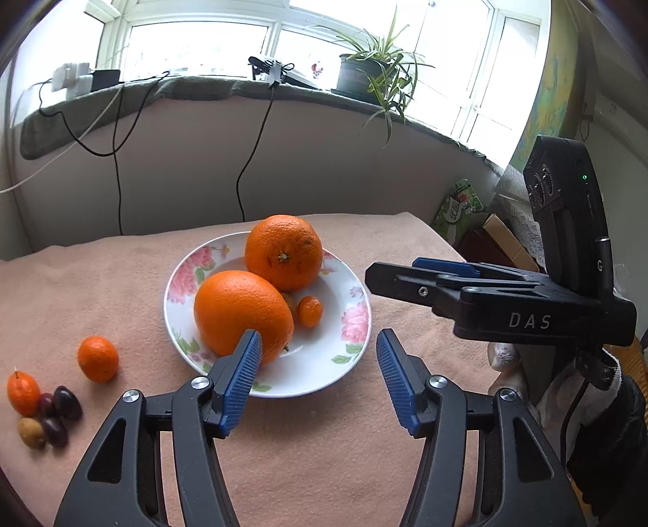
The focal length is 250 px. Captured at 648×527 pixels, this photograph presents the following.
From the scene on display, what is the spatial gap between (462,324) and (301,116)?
43.6cm

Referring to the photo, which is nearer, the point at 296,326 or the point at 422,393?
the point at 422,393

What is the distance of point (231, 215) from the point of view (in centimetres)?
45.0

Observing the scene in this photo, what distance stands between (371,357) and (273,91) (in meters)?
0.416

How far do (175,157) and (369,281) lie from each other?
14.70 inches

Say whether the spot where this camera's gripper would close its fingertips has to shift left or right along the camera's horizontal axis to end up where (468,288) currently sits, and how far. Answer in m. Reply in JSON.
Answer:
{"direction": "right", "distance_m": 0.062}

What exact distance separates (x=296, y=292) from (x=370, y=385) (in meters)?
0.110

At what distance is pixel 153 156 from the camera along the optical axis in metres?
0.305

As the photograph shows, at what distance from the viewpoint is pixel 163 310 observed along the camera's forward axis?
19.4 centimetres

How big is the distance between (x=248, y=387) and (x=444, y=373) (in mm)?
199

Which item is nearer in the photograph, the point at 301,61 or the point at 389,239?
the point at 389,239

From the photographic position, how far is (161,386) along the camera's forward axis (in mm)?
146

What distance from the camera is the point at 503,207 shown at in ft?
3.051

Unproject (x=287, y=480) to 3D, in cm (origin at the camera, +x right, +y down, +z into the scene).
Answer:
(-2.1, 13.8, 11.9)

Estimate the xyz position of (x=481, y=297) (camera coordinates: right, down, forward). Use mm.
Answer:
(65, 11, 84)

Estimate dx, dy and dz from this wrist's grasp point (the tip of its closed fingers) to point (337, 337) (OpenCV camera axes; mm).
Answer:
(15, 22, 74)

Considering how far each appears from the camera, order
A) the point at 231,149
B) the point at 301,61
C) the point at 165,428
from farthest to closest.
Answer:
the point at 301,61, the point at 231,149, the point at 165,428

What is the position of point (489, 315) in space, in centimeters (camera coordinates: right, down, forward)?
(7.0, 1.9, 8.3)

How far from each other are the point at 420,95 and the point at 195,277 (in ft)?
5.792

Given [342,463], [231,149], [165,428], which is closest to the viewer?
[165,428]

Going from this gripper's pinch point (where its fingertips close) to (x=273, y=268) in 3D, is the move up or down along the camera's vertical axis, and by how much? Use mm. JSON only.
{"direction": "up", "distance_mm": 35}

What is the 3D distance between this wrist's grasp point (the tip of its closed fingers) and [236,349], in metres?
0.048

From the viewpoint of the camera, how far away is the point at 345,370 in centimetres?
16.6

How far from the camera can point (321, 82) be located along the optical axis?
916 millimetres

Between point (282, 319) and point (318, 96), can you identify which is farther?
point (318, 96)

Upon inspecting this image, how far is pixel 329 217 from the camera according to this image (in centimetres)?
39.1

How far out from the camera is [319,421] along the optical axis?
0.515 ft
